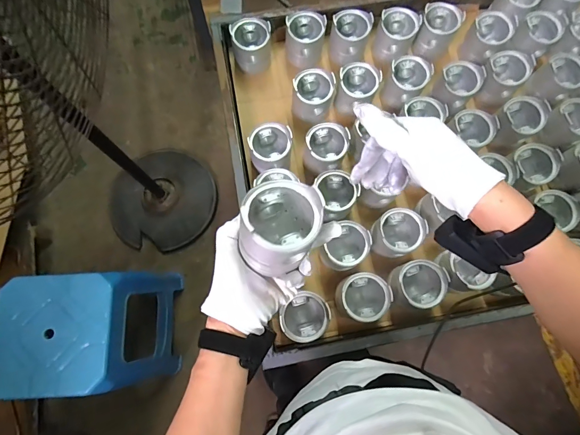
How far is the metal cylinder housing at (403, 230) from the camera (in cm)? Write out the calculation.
Endpoints: (370, 231), (428, 231)
Real size ≈ 10.9 cm
Apparent size = 428 − 370 = 58 px
Focal length ≈ 340 px
Distance from the camera = focal length × real size / apparent size = 340 × 10.9 / 58 = 63.9 cm
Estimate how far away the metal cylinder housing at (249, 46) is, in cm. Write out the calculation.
Endpoints: (250, 17), (249, 74)
Real size ≈ 12.9 cm
Apparent size = √((250 − 249)² + (74 − 17)²) = 57 px
Distance from the camera = focal length × real size / apparent size = 340 × 12.9 / 57 = 76.9 cm
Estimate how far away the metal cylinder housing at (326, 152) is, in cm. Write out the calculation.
Endpoints: (322, 122), (322, 172)
Real size ≈ 10.4 cm
Apparent size = 172 − 122 = 50 px
Distance from the camera = focal length × real size / apparent size = 340 × 10.4 / 50 = 70.7 cm
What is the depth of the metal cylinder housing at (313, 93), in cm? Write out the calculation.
Endpoints: (312, 68), (312, 125)
Real size ≈ 12.3 cm
Apparent size = 125 − 68 = 57 px
Distance from the camera = focal length × real size / apparent size = 340 × 12.3 / 57 = 73.4 cm
